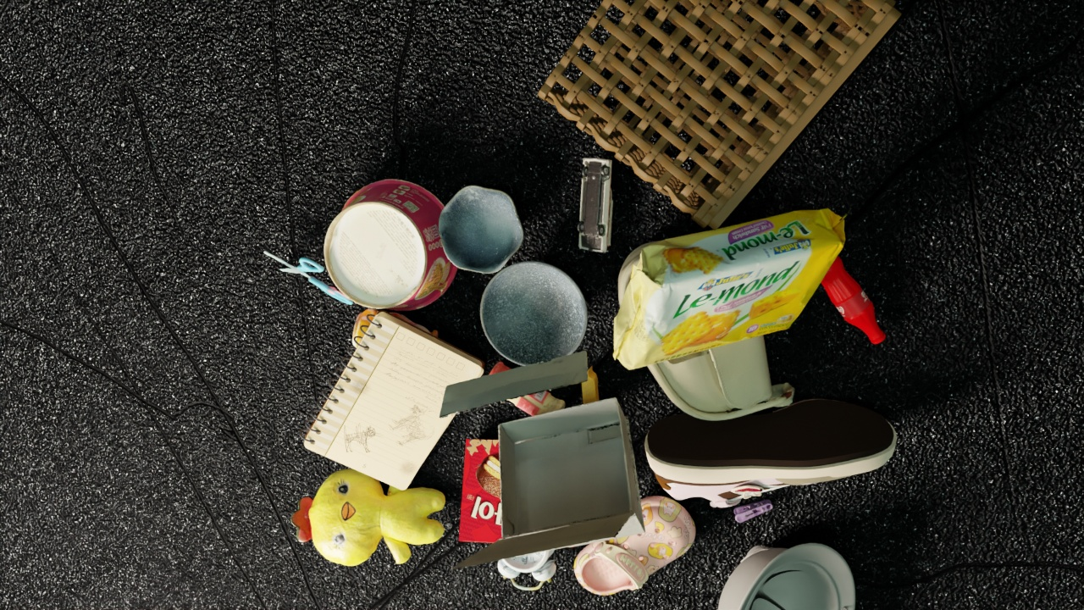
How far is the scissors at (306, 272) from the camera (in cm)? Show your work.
Edges: (263, 254), (352, 301)
Actual span across the line of sight ≈ 13.4 cm
Apparent span = √((352 - 263)² + (301 - 254)²) = 101 px
Focal length ≈ 780 px
Depth = focal length × actual span / apparent span = 780 × 13.4 / 101 = 103.5 cm
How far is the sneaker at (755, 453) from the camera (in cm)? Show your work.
Edges: (648, 465), (896, 437)
Actual span across the line of sight ≈ 30.9 cm
Apparent span = √((896 - 648)² + (465 - 437)²) = 250 px
Depth = focal length × actual span / apparent span = 780 × 30.9 / 250 = 96.4 cm
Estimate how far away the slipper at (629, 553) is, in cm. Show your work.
Edges: (586, 590), (685, 508)
Actual span across the line of sight ≈ 16.9 cm
Apparent span = √((685 - 586)² + (590 - 508)²) = 129 px
Depth = focal length × actual span / apparent span = 780 × 16.9 / 129 = 102.2 cm
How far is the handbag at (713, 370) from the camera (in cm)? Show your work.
Edges: (624, 262), (791, 404)
Actual span across the line of sight ≈ 26.1 cm
Apparent span = √((791 - 624)² + (404 - 262)²) = 219 px
Depth = focal length × actual span / apparent span = 780 × 26.1 / 219 = 93.0 cm
